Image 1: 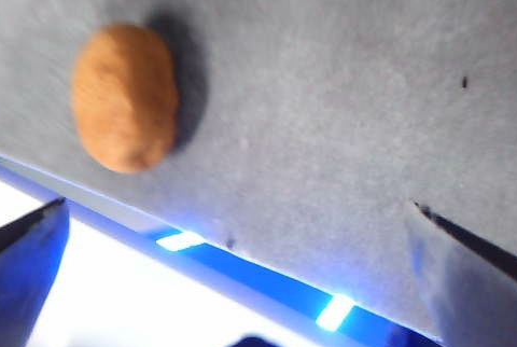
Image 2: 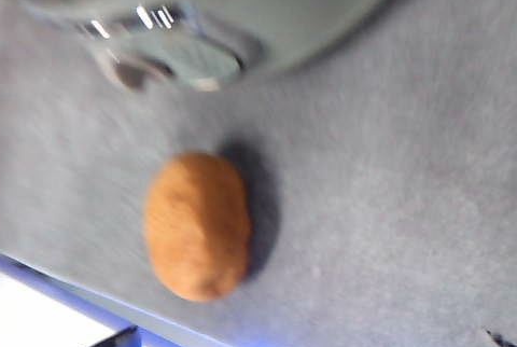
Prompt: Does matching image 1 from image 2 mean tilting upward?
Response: no

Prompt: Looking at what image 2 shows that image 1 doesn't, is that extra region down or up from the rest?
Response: up

